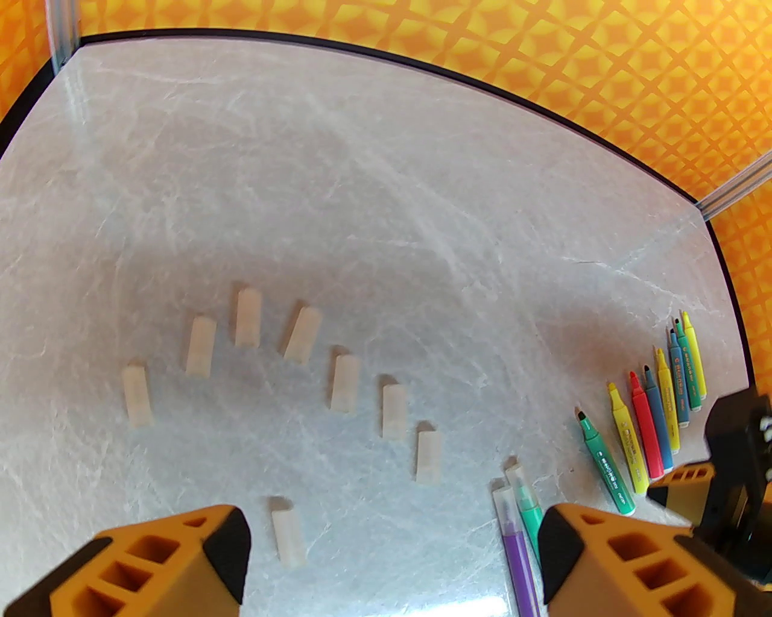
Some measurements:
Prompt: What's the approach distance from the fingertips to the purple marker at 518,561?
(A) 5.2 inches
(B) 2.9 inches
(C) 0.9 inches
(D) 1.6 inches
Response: B

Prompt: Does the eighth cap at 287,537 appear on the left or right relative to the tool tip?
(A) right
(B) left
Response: B

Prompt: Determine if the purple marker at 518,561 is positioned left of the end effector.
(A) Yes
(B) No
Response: B

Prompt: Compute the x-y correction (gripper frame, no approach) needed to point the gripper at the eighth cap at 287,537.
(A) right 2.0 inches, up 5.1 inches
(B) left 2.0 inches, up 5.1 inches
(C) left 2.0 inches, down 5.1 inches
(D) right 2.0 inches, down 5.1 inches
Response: C

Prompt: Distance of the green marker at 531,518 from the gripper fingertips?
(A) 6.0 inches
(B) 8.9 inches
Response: B

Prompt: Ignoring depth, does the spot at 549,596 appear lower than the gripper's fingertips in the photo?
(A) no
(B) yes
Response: B

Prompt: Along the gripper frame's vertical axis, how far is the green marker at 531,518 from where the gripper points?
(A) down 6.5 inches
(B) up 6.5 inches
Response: A

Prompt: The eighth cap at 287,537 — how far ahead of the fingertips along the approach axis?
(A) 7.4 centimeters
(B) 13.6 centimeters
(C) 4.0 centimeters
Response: A

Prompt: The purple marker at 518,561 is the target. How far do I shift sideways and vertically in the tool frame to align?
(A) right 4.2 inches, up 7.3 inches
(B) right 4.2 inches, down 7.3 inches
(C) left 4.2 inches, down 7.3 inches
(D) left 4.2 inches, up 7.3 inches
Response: B

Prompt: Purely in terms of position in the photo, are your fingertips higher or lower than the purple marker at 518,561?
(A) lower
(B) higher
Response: B

